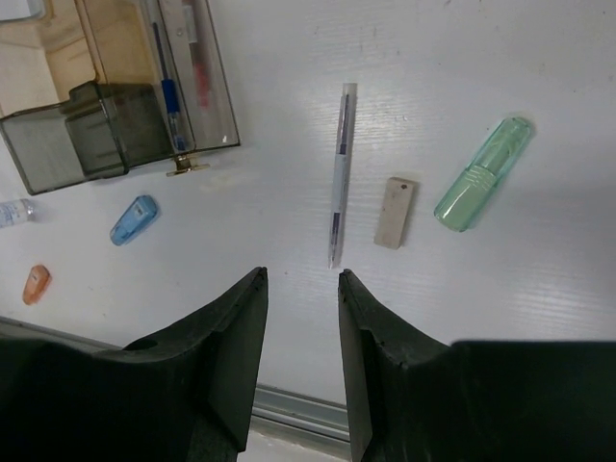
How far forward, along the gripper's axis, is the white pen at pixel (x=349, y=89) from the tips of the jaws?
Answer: 0.188 m
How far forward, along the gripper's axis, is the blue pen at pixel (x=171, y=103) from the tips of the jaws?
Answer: 0.237 m
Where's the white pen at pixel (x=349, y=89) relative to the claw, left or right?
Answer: right
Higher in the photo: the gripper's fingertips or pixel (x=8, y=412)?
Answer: the gripper's fingertips
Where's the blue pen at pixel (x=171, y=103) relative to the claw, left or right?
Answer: left
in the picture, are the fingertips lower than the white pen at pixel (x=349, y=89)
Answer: yes
